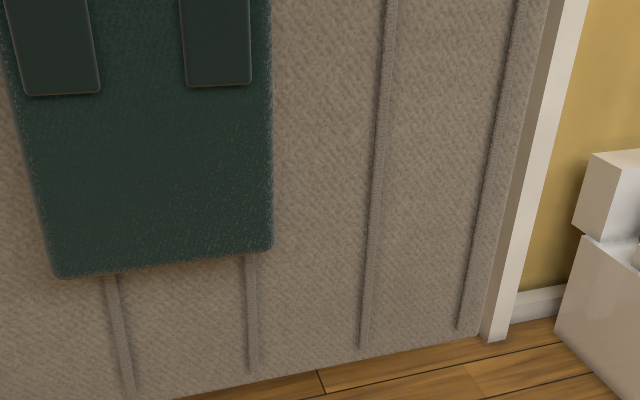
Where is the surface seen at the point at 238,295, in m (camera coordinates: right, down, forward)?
(-0.174, 0.204, 1.139)

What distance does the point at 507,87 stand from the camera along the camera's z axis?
3.554 feet

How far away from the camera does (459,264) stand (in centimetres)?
129.2

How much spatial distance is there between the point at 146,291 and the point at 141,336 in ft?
0.38

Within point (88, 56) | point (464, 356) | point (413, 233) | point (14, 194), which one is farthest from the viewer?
point (464, 356)

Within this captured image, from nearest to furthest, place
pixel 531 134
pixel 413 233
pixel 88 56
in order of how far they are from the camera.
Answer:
pixel 88 56
pixel 413 233
pixel 531 134

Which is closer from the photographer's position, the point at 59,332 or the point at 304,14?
the point at 304,14

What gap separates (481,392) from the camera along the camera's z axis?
1.56 m

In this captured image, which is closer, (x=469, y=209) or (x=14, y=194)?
(x=14, y=194)

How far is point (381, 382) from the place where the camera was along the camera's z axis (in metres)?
1.58

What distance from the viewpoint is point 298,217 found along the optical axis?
1.09 metres

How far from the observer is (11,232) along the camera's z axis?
0.93m

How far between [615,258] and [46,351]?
146.7 cm

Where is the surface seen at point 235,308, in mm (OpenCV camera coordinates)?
(-183, 235, 1152)

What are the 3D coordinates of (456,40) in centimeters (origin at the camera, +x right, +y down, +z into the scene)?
(26.1, -30.5, 101.9)

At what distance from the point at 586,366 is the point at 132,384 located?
1345mm

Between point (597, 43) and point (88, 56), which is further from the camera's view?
point (597, 43)

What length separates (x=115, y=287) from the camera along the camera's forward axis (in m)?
1.03

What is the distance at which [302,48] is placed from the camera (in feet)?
3.08

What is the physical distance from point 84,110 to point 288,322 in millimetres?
656

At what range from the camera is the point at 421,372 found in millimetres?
1622

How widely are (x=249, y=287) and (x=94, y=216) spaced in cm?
37.2

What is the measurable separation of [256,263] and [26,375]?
1.674 ft
